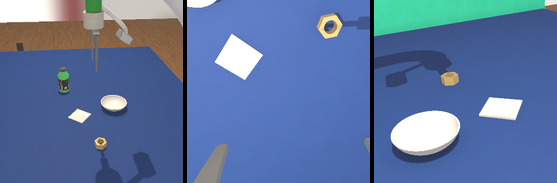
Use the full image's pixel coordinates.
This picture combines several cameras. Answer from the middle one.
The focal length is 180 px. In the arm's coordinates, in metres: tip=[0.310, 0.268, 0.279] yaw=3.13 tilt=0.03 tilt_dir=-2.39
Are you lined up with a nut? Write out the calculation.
Nut: pixel (334, 28)
Going straight down, the gripper lands at: (279, 32)
Error right in the picture: about 0.105 m
Error up in the picture: about 0.007 m
Picture right, in the arm's axes = (cos(yaw), sin(yaw)) = (cos(3.13), sin(3.13)) = (-1.000, 0.012)
Picture up, in the arm's axes = (-sin(yaw), cos(yaw)) = (-0.012, -1.000)
Move = error right * picture right + error up * picture up = 0.105 * (-1.000, 0.012) + 0.007 * (-0.012, -1.000) = (-0.105, -0.006) m
Goal = tip + move = (0.310, 0.268) + (-0.105, -0.006) = (0.205, 0.262) m
Length of the move = sqrt((-0.105)^2 + (-0.006)^2) = 0.105 m
Lined up (within 0.02 m)? 0.105 >= 0.02, so no
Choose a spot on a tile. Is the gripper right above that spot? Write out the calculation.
Tile: pixel (238, 57)
Going straight down, the gripper lands at: (279, 32)
Error right in the picture: about -0.086 m
Error up in the picture: about -0.045 m
Picture right, in the arm's axes = (cos(yaw), sin(yaw)) = (cos(3.13), sin(3.13)) = (-1.000, 0.012)
Picture up, in the arm's axes = (-sin(yaw), cos(yaw)) = (-0.012, -1.000)
Move = error right * picture right + error up * picture up = -0.086 * (-1.000, 0.012) + (-0.045) * (-0.012, -1.000) = (0.087, 0.044) m
Goal = tip + move = (0.310, 0.268) + (0.087, 0.044) = (0.397, 0.312) m
Length of the move = sqrt(0.087^2 + 0.044^2) = 0.097 m
Lined up (within 0.02 m)? 0.097 >= 0.02, so no
